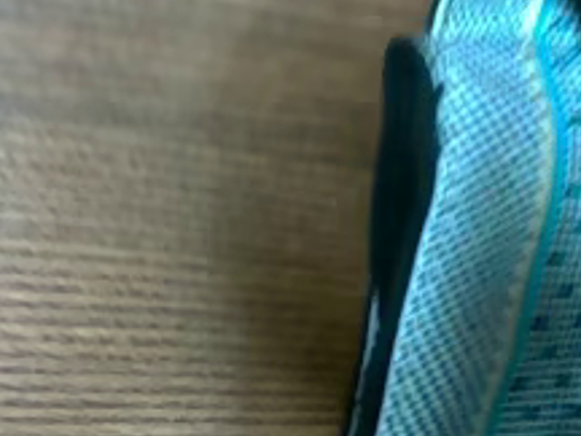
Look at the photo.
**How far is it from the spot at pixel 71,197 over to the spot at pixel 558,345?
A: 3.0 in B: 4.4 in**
A: 3.0 in

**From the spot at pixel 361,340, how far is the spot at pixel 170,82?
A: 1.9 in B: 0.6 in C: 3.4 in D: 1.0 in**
A: 1.9 in

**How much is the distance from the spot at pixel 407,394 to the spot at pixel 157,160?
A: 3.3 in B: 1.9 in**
B: 1.9 in

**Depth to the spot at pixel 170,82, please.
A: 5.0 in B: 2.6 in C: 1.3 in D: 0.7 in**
A: 5.0 in

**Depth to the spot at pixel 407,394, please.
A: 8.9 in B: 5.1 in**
B: 5.1 in

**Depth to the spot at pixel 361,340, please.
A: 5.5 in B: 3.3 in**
A: 5.5 in

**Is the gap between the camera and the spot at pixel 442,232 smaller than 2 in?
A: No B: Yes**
A: No

